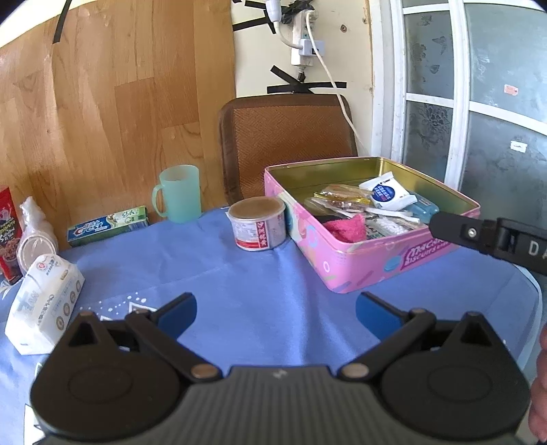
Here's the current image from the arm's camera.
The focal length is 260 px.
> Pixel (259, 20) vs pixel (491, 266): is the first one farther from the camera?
Yes.
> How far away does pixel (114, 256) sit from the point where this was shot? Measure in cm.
37.4 centimeters.
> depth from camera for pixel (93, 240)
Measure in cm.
42.5 centimeters.
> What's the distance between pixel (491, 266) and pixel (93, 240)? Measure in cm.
73.2 centimeters.
